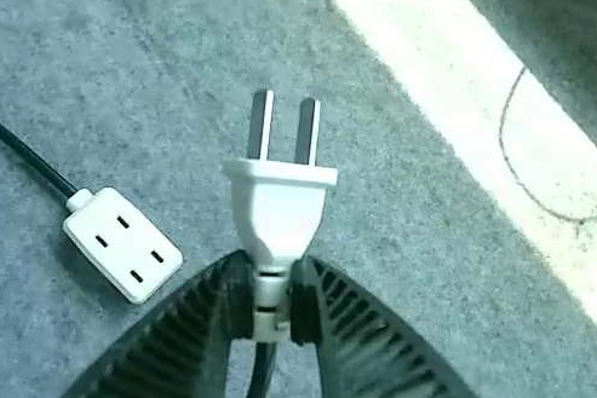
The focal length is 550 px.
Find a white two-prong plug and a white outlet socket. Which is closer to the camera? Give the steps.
White two-prong plug: pixel (280, 191), depth ≈ 12.7 cm
White outlet socket: pixel (122, 244), depth ≈ 23.9 cm
Compare the depths: 12.7 < 23.9
Answer: white two-prong plug
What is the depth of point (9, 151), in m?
0.255
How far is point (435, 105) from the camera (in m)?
0.321
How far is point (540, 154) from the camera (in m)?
0.331
